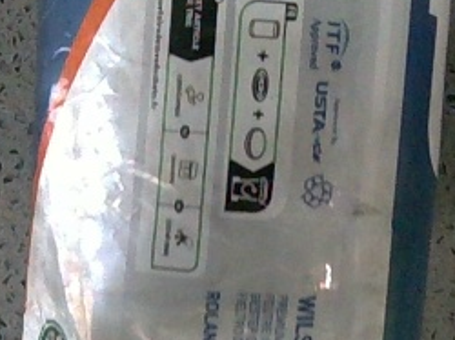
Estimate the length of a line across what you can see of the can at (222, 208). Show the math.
Physical size ≈ 5.9 cm
Edges: (34, 200), (431, 218)
Size in pixels = sqrt((431 - 34)^2 + (218 - 200)^2) = 397 px
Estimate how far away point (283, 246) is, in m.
0.10
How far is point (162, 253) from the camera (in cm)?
9.8
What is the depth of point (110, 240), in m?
0.10
